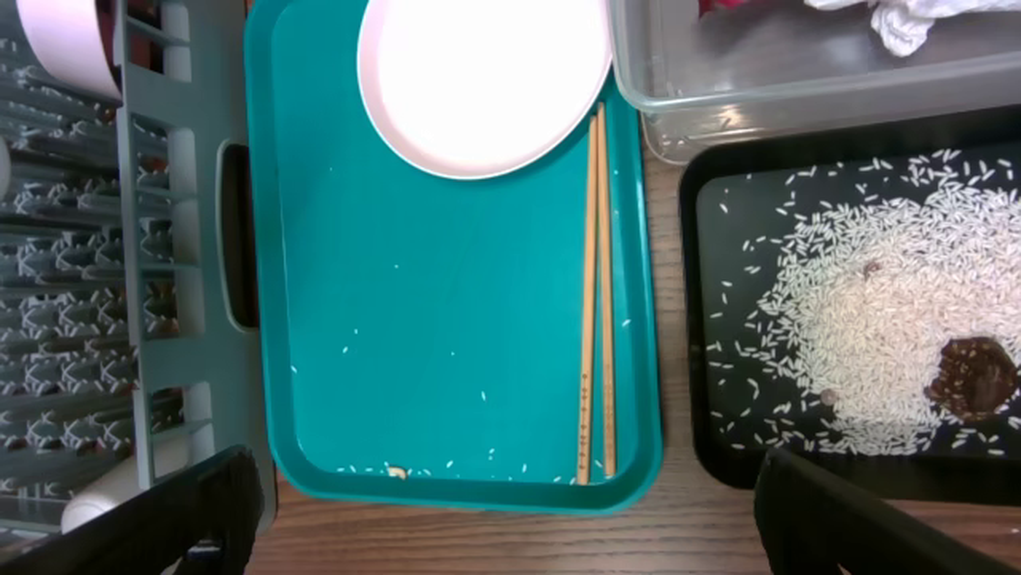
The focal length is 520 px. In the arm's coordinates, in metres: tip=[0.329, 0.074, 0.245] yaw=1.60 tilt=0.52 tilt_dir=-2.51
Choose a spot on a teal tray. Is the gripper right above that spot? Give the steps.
Teal tray: pixel (420, 264)
Where the gripper would land: (627, 338)
Gap right in the image ≈ -0.149 m
Gap up in the image ≈ 0.047 m
Image right, in the arm's axes = (cos(yaw), sin(yaw)) = (cos(1.60), sin(1.60)) = (-0.029, 1.000)
Image up, in the arm's axes = (-sin(yaw), cos(yaw)) = (-1.000, -0.029)
Move = gap right * image right + gap up * image up = -0.149 * (-0.029, 1.000) + 0.047 * (-1.000, -0.029) = (-0.043, -0.150) m
Goal = tip + move = (0.329, 0.074) + (-0.043, -0.150) = (0.286, -0.076) m
Distance to move = sqrt((-0.043)^2 + (-0.150)^2) = 0.156 m
Lined up (within 0.02 m)? 0.156 >= 0.02, so no
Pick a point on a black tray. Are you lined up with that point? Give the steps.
Black tray: pixel (942, 473)
Where the gripper would land: (627, 338)
Gap right in the image ≈ 0.166 m
Gap up in the image ≈ -0.065 m
Image right, in the arm's axes = (cos(yaw), sin(yaw)) = (cos(1.60), sin(1.60)) = (-0.029, 1.000)
Image up, in the arm's axes = (-sin(yaw), cos(yaw)) = (-1.000, -0.029)
Move = gap right * image right + gap up * image up = 0.166 * (-0.029, 1.000) + (-0.065) * (-1.000, -0.029) = (0.060, 0.168) m
Goal = tip + move = (0.329, 0.074) + (0.060, 0.168) = (0.389, 0.242) m
Distance to move = sqrt(0.060^2 + 0.168^2) = 0.178 m
Lined up (within 0.02 m)? 0.178 >= 0.02, so no
